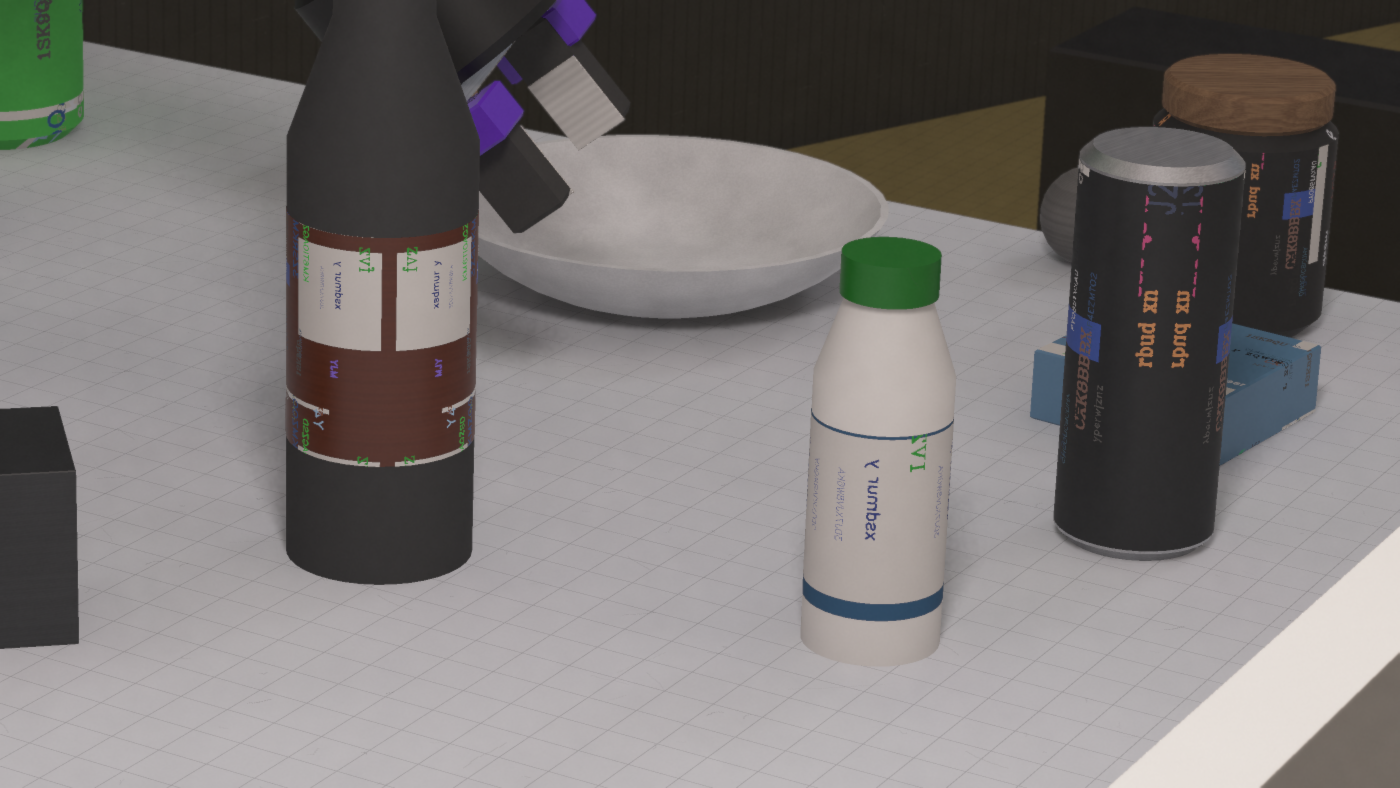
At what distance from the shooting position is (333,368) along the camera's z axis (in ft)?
4.081

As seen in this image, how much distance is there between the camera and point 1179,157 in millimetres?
1273

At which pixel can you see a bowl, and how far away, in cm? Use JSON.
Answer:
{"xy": [684, 226], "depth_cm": 160.4}

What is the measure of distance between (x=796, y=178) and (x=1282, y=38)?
83.78 inches

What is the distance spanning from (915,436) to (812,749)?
0.102 m

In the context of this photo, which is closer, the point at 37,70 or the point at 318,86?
the point at 318,86

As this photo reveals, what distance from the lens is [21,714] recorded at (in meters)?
1.166

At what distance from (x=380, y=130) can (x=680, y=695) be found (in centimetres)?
19.4

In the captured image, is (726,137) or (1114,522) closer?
(1114,522)

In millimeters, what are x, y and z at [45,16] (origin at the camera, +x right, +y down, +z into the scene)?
(-273, -158, 1675)

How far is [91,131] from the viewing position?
67.78 inches

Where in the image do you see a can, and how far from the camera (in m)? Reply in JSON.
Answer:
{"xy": [1148, 342], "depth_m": 1.278}

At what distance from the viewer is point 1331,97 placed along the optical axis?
4.915 ft

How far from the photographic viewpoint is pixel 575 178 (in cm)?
161.0

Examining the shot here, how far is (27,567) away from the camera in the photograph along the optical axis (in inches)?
47.30

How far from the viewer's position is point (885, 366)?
119.0cm

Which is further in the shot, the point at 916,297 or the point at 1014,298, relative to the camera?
the point at 1014,298

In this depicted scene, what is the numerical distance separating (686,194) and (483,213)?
0.302ft

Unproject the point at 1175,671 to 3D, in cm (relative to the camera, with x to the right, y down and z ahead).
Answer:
(14.5, 8.5, 122.5)
